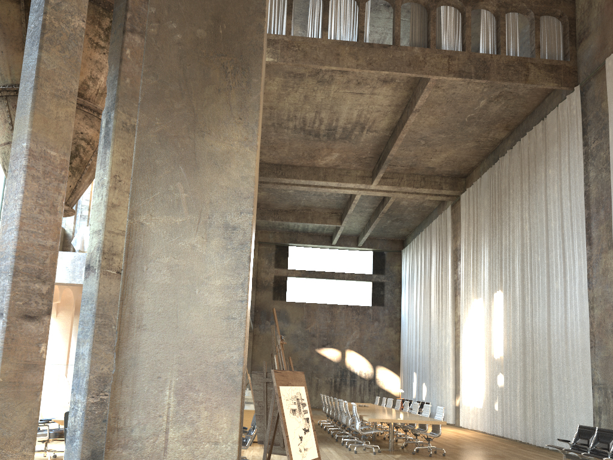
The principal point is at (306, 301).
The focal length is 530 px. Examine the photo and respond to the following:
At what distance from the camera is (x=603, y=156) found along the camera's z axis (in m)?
11.7

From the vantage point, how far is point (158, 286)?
4529mm

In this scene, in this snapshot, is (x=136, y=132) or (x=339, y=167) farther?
(x=339, y=167)

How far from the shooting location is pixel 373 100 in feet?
48.9

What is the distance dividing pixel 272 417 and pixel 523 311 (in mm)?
10472

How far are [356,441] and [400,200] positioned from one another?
535 inches

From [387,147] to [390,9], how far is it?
4.52m

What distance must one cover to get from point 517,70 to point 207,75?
10.6 metres

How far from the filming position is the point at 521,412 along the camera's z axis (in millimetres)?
14405

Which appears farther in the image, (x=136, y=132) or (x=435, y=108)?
(x=435, y=108)

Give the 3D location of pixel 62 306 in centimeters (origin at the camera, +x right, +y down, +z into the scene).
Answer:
(-628, 15, 1354)

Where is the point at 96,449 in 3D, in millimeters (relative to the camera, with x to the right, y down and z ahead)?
(-2170, 1533, 5441)

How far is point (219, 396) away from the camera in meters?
4.43

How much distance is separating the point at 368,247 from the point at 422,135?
12320 millimetres

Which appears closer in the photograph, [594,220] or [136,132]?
[136,132]

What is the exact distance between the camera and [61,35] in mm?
4084

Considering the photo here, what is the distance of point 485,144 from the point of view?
17.3 meters

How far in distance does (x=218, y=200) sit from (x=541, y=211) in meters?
11.7

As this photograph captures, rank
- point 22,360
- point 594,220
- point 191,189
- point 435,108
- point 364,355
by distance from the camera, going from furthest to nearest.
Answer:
point 364,355, point 435,108, point 594,220, point 191,189, point 22,360

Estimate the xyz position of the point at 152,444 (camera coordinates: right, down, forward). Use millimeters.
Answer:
(-1270, 1177, 4335)

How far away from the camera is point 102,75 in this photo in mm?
6917

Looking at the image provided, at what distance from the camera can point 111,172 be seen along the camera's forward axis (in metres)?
5.77

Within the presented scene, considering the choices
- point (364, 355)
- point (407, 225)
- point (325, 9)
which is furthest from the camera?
point (364, 355)
